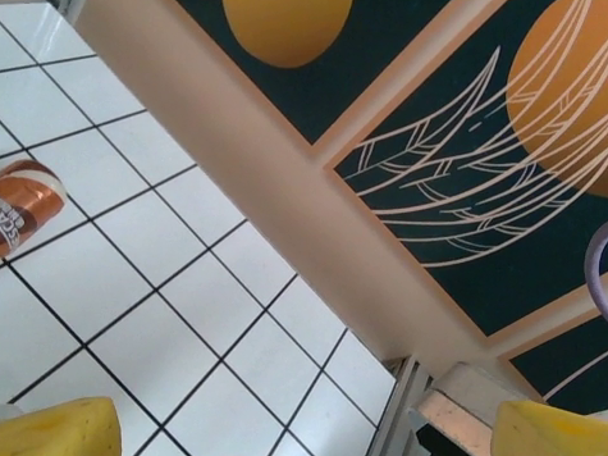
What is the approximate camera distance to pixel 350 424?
58.8 centimetres

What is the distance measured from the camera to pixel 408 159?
63.1 cm

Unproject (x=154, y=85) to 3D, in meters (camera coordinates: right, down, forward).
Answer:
(-0.218, -0.207, 0.737)

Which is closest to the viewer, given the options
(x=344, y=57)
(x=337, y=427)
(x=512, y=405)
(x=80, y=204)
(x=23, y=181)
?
(x=512, y=405)

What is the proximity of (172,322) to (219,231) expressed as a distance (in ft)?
0.510

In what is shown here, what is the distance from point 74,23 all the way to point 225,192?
33.7 cm

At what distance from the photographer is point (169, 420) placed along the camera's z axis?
0.453 metres

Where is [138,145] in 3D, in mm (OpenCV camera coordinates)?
(-207, -103, 633)

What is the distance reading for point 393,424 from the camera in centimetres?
62.7

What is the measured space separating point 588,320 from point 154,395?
51.1 cm

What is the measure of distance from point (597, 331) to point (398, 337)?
0.253m

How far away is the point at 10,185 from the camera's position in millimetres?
421

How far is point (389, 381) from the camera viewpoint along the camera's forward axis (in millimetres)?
677

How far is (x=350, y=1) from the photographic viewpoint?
0.587m

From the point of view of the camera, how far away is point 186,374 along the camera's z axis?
1.613 feet

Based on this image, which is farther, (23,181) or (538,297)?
(538,297)

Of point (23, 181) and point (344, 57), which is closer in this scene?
point (23, 181)

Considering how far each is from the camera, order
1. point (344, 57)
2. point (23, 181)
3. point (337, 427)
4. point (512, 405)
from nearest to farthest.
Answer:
1. point (512, 405)
2. point (23, 181)
3. point (337, 427)
4. point (344, 57)

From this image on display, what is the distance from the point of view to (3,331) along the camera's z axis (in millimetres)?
408

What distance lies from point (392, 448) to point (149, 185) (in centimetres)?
43.0

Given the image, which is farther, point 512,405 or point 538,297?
point 538,297

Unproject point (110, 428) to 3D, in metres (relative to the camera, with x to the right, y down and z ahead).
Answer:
(-0.035, 0.036, 0.089)

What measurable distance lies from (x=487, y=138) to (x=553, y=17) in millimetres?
137
